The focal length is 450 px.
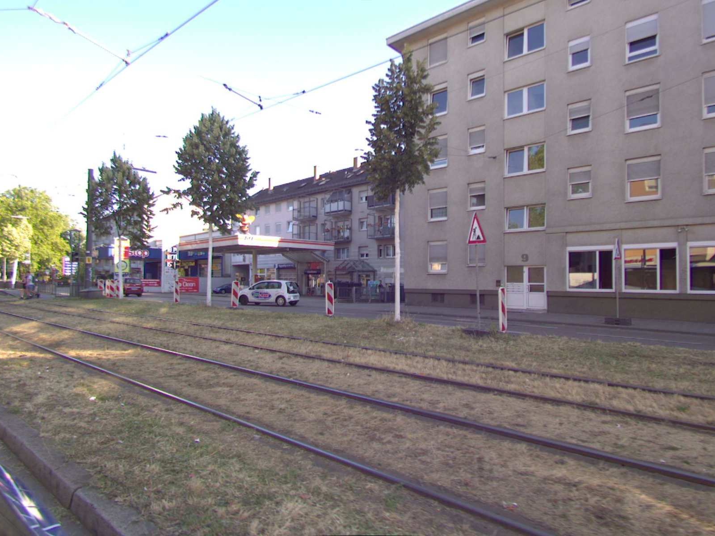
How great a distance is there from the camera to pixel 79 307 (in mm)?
24334

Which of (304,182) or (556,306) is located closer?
(556,306)

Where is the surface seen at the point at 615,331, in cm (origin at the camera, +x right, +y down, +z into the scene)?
(874, 208, 1486)

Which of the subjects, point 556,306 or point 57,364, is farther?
point 556,306

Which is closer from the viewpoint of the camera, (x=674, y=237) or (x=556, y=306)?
(x=674, y=237)

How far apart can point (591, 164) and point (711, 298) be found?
21.5ft

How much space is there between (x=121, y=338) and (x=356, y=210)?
37.5 meters

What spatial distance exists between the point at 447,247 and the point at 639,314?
905cm

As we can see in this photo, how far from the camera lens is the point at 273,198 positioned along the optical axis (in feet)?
203

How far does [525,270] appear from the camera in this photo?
66.2 feet

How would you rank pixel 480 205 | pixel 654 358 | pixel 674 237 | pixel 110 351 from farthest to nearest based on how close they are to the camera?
pixel 480 205
pixel 674 237
pixel 110 351
pixel 654 358

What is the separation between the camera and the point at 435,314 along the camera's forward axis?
68.0 ft

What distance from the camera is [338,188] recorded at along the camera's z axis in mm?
50211

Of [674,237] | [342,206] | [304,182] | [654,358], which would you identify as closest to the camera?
[654,358]

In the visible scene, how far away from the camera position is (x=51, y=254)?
8045 cm

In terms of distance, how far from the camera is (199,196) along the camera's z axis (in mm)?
17547

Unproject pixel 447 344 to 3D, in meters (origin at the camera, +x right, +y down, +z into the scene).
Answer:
(2.01, 1.64, 9.80)

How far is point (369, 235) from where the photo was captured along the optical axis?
4634cm

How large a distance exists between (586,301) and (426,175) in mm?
10566

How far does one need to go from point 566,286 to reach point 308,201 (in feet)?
128

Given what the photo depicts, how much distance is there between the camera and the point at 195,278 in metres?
72.0

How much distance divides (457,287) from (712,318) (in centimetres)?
1022

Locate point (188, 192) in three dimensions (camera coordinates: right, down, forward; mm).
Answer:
(-6721, -2916, 17943)
